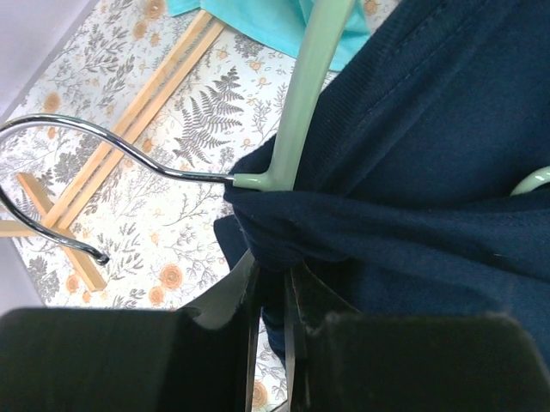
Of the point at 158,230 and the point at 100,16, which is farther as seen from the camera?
the point at 100,16

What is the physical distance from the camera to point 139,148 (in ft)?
1.756

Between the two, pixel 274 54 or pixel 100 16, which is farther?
pixel 100 16

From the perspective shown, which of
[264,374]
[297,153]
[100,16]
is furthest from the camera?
[100,16]

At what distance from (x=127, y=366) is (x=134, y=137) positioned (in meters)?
0.559

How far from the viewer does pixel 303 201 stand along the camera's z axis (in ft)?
0.373

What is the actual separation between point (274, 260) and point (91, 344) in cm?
8.8

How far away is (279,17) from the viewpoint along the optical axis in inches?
17.34

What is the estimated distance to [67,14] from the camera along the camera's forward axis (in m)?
0.603

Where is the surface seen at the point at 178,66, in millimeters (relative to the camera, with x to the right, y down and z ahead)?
(-148, -215, 494)

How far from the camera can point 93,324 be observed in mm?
34

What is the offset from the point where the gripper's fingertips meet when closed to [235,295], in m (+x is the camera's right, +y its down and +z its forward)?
(-0.007, 0.004, -0.059)

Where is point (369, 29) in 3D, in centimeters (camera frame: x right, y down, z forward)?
(11.4, -22.5, 41.1)

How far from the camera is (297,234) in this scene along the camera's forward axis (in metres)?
0.119

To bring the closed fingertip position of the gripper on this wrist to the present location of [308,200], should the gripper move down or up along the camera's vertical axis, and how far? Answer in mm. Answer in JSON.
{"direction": "up", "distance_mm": 22}

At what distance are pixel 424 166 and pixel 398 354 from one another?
0.112 meters

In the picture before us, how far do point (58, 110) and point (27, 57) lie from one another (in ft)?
0.421

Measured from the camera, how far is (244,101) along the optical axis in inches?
18.76

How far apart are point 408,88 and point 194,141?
43.0 centimetres

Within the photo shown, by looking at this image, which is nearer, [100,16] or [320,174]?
[320,174]

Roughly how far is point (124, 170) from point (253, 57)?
0.273 m

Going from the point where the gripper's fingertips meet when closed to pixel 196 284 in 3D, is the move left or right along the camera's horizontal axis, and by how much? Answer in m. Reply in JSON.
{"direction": "left", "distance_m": 0.115}

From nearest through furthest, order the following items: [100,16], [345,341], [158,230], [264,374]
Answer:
[345,341] < [264,374] < [158,230] < [100,16]

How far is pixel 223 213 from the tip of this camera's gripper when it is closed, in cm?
33.9

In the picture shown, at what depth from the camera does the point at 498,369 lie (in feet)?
0.103

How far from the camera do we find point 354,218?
12.0 cm

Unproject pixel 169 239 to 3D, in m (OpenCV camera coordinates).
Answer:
(-0.164, 0.043, 0.508)
